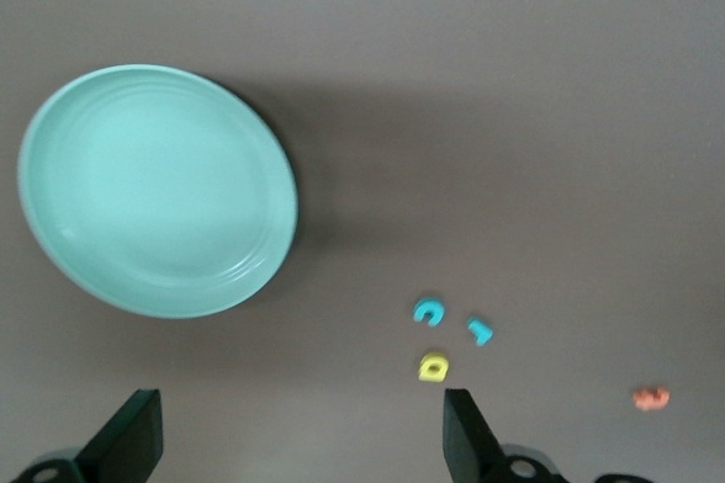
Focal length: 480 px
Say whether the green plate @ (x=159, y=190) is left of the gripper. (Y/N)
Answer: Y
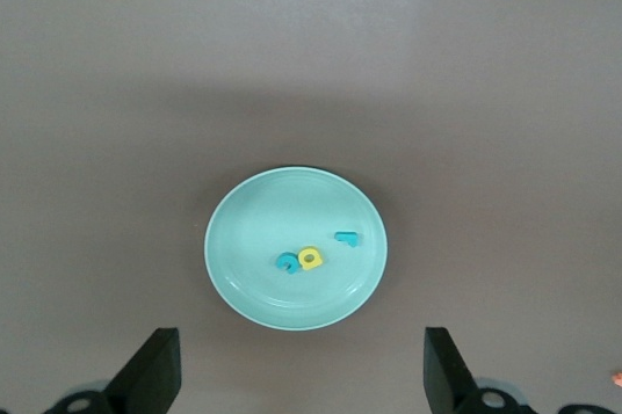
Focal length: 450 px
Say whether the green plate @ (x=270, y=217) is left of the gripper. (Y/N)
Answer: Y
